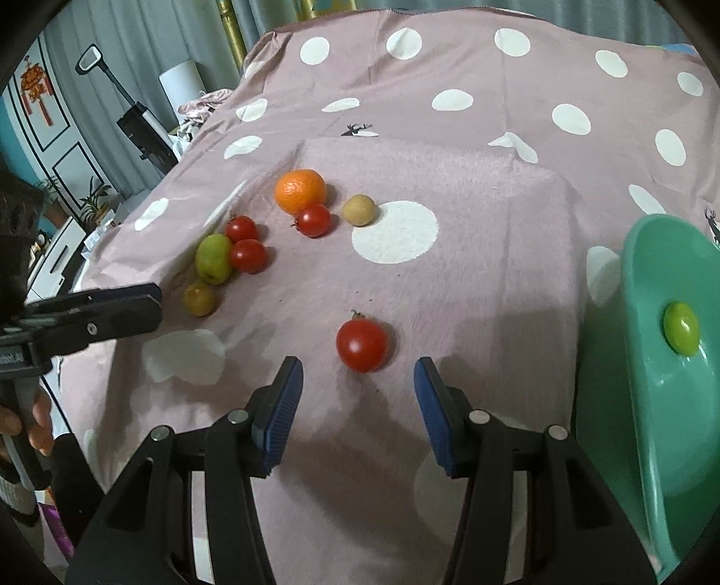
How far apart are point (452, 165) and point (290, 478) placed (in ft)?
0.86

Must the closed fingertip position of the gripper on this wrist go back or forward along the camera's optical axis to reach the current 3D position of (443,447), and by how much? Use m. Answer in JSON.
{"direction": "back", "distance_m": 0.057}

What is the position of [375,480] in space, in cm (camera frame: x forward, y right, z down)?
(11.1, 0.6, 9.0)

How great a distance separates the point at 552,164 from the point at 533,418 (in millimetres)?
285

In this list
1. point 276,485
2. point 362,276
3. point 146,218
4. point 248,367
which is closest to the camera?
point 276,485

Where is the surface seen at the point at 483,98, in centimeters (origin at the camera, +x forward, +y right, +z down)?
(32.7, 19.3, -31.1)

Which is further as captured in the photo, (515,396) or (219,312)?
(219,312)

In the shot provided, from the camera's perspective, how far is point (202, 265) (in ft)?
0.64

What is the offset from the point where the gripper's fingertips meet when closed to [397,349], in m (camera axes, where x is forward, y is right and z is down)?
(0.029, 0.020, -0.004)

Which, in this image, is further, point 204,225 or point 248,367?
point 204,225

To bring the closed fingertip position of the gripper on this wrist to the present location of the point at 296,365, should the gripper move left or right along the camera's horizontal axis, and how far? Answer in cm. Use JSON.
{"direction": "left", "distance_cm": 2.9}

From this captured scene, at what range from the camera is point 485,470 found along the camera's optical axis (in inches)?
2.09

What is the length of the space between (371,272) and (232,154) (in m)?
0.35

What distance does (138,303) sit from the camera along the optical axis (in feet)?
0.33

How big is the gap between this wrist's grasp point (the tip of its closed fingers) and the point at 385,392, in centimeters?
2.6

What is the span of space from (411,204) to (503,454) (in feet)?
0.69

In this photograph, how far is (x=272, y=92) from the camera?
1.506 feet

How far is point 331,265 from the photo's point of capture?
0.680 ft

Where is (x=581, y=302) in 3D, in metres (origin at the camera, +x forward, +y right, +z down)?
(0.122, 0.127, 0.005)

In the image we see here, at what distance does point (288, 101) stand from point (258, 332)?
509mm

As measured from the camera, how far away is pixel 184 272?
0.20m

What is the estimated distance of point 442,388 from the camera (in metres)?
0.09

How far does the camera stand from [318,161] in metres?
0.27

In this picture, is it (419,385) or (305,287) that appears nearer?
(419,385)

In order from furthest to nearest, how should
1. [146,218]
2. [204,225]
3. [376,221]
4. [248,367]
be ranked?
1. [146,218]
2. [204,225]
3. [376,221]
4. [248,367]

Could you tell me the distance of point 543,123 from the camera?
0.29m

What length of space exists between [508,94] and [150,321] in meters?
0.52
